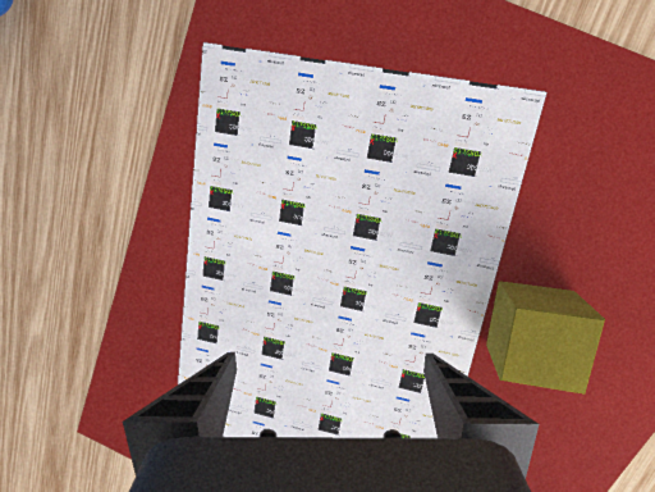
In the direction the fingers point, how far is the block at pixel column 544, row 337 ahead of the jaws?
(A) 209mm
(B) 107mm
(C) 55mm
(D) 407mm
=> (C) 55mm
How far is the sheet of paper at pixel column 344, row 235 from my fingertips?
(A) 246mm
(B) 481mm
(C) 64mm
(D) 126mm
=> (D) 126mm
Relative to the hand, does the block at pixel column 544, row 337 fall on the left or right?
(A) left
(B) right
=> (B) right
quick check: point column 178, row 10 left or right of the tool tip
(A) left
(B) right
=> (A) left
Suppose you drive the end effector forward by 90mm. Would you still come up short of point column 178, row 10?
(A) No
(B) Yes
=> (B) Yes
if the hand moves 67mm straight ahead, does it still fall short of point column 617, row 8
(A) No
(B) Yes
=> (B) Yes
